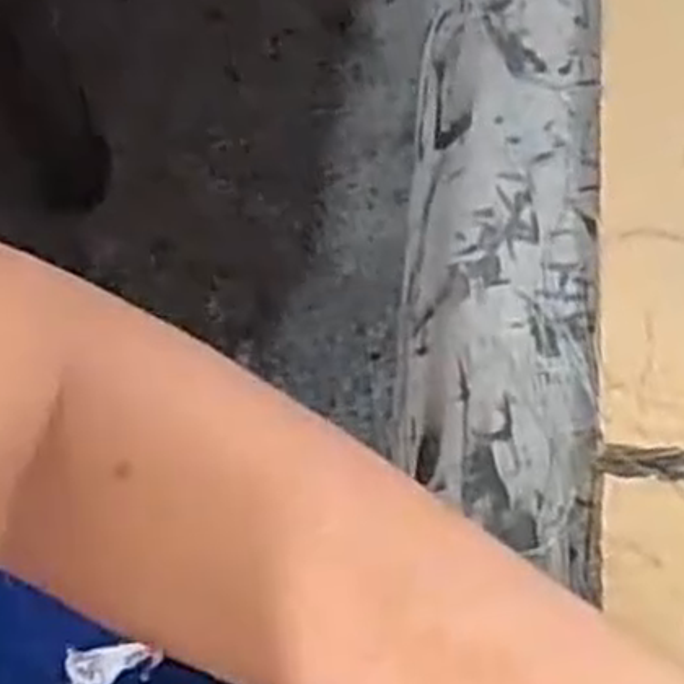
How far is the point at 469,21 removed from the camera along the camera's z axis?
0.422m

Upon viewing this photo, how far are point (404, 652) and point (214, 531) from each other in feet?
0.185

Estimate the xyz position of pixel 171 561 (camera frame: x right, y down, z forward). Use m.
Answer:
(-0.042, 0.055, 0.314)

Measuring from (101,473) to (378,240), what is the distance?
3.229ft

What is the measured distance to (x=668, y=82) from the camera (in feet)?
1.314

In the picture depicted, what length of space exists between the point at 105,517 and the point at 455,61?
0.672 feet

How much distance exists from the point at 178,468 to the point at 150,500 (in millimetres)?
11

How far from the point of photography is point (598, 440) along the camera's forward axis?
0.350 m

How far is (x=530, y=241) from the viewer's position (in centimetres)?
38.0

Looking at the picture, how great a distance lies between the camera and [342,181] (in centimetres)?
134.2

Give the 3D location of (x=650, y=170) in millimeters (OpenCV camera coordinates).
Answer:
(104, -57, 384)

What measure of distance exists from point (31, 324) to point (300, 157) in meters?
1.081

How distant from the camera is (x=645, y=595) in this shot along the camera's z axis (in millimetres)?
329

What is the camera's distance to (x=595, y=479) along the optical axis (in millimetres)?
346

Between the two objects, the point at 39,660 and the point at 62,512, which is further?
the point at 39,660

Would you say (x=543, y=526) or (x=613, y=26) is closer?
(x=543, y=526)

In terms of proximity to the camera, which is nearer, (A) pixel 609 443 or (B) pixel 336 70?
(A) pixel 609 443

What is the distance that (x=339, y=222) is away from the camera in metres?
1.306

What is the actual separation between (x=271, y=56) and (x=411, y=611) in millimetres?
1168

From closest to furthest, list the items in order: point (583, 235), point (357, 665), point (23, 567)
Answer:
point (357, 665)
point (23, 567)
point (583, 235)

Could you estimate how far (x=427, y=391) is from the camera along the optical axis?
14.64 inches

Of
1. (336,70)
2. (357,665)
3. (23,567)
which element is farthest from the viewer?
(336,70)

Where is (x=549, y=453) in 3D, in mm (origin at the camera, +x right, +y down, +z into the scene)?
(62, 33, 351)
